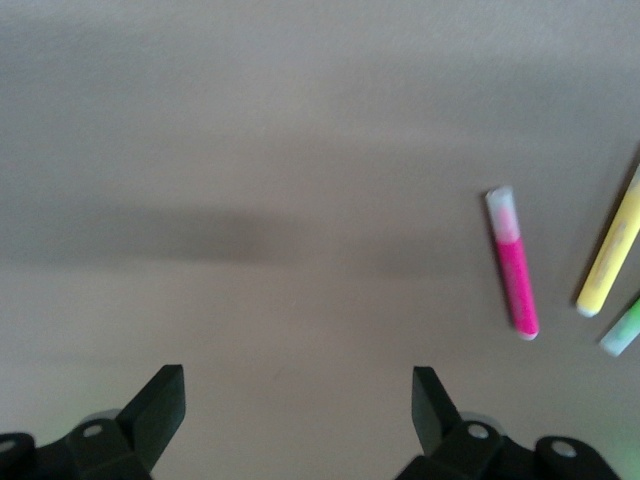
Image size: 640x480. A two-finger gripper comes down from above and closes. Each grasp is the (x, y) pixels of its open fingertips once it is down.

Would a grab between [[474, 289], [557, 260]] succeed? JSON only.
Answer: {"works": true}

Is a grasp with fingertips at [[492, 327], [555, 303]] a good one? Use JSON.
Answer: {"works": false, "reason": "off_balance"}

